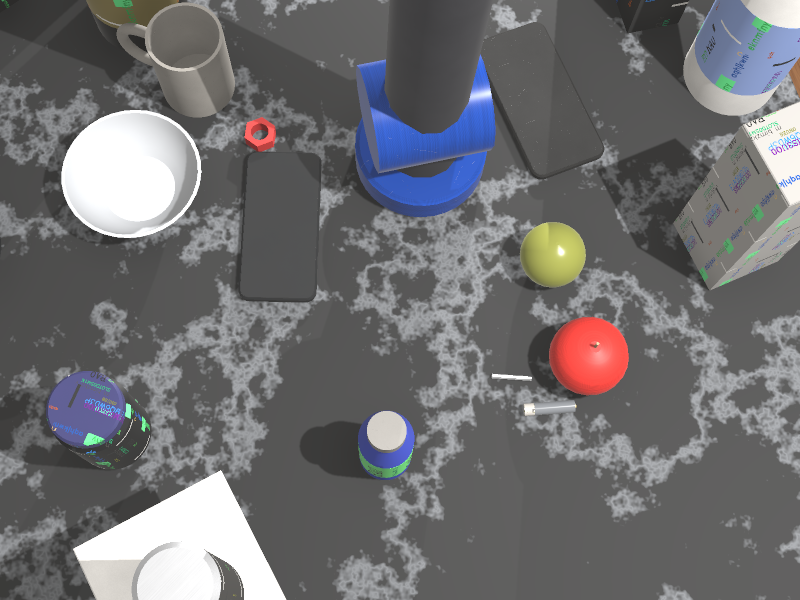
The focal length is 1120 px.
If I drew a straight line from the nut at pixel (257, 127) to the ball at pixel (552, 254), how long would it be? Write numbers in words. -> thirty centimetres
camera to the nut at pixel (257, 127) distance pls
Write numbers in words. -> one hundred three centimetres
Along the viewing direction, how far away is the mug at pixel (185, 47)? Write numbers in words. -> one hundred four centimetres
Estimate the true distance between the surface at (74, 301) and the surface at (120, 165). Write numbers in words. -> thirteen centimetres
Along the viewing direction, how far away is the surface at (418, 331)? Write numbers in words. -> ninety-eight centimetres
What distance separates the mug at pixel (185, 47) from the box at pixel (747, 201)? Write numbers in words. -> fifty-two centimetres
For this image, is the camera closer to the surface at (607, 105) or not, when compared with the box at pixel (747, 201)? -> no
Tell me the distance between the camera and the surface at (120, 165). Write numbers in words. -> one hundred two centimetres
